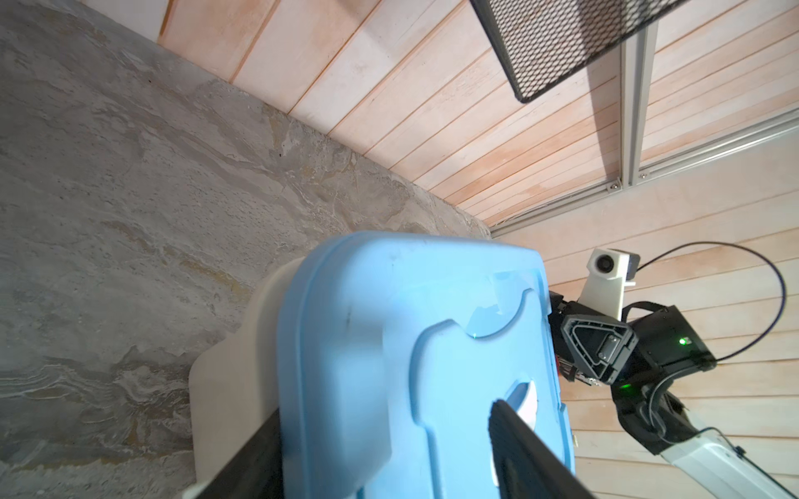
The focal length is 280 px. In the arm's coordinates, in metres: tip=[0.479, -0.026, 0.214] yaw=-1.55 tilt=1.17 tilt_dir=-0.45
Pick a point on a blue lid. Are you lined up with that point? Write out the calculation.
Blue lid: pixel (414, 337)
Spot straight below the gripper: (388, 419)
Gap right in the picture: about 0.012 m
Gap up in the picture: about 0.027 m
Picture right, in the arm's axes = (cos(yaw), sin(yaw)) = (cos(-1.55), sin(-1.55)) = (0.021, -1.000)
Picture up, in the arm's axes = (-sin(yaw), cos(yaw)) = (1.000, 0.021)
Move = gap right * picture right + gap up * picture up = 0.012 * (0.021, -1.000) + 0.027 * (1.000, 0.021) = (0.027, -0.011) m
Goal = tip + move = (0.479, -0.026) + (0.027, -0.011) = (0.506, -0.037) m
Distance to move = sqrt(0.027^2 + (-0.011)^2) = 0.029 m
Lined up (within 0.02 m)? 0.029 >= 0.02, so no
